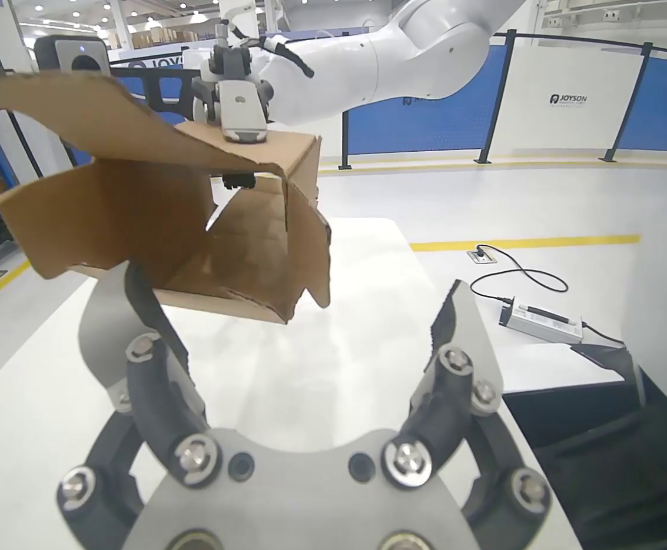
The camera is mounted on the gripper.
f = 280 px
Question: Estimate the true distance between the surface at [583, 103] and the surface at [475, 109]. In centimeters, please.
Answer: 110.4 centimeters.

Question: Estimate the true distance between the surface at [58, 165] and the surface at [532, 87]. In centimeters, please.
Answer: 483.0 centimeters.

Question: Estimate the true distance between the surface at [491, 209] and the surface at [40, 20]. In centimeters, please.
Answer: 588.3 centimeters.

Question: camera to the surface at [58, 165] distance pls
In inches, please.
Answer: 99.7 inches.

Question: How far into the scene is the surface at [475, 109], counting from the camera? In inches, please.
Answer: 109.3 inches.

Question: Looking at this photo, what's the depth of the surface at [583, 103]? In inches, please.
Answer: 109.3 inches.

